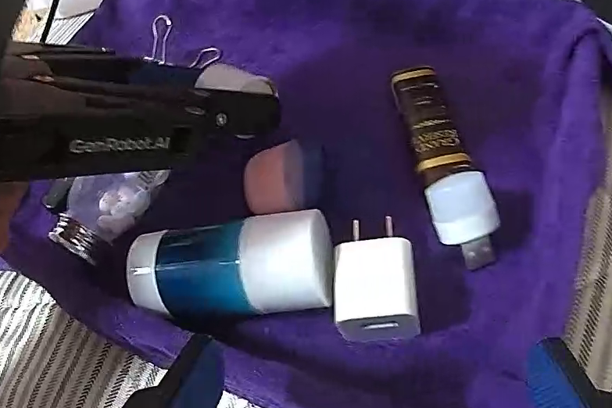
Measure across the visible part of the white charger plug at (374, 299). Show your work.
Real span ≈ 3.5 cm
Edge pixels: (370, 239), (378, 340)
Apparent span = √((378 − 370)² + (340 − 239)²) = 101 px
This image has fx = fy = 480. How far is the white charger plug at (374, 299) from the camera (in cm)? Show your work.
Distance from the camera = focal length × real span ÷ apparent span = 480 × 3.5 ÷ 101 = 16.6 cm
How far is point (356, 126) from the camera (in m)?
0.228
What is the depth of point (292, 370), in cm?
14.6
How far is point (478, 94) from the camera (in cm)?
22.5
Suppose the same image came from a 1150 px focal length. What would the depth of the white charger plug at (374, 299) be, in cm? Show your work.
Distance from the camera = focal length × real span ÷ apparent span = 1150 × 3.5 ÷ 101 = 39.9 cm
